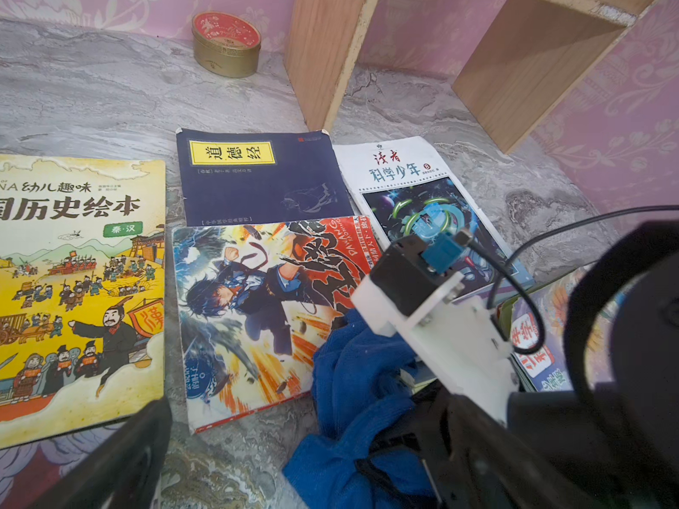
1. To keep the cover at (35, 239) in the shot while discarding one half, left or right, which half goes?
right
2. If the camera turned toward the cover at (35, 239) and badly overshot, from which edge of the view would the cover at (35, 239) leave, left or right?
right
